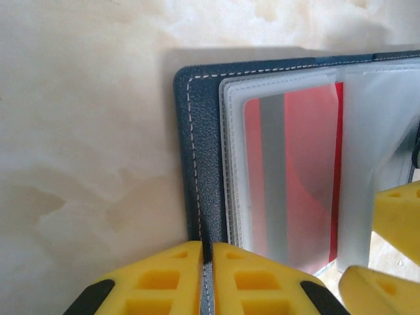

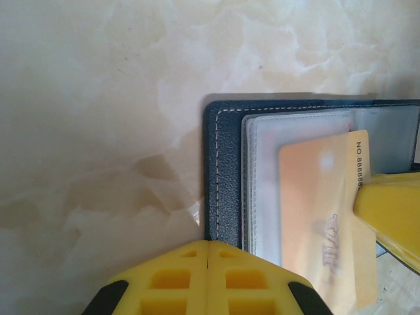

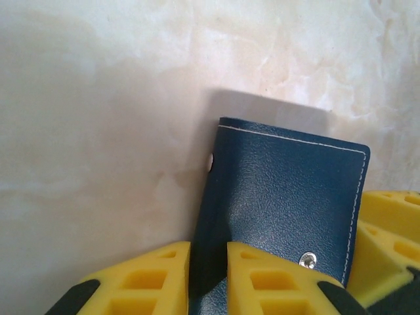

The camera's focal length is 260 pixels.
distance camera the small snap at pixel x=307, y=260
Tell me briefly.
About 10.7 cm.
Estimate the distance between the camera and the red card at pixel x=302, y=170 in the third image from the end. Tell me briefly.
Close to 10.5 cm.
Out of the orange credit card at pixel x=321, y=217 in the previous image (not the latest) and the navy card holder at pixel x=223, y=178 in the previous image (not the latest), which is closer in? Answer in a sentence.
The navy card holder is closer.
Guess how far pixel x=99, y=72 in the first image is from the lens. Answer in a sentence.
Its depth is about 6.7 cm.
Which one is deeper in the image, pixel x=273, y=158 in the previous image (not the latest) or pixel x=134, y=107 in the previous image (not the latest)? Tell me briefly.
Pixel x=273, y=158 in the previous image (not the latest).
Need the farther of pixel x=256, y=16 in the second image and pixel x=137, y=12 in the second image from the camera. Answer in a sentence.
Pixel x=256, y=16 in the second image is farther.
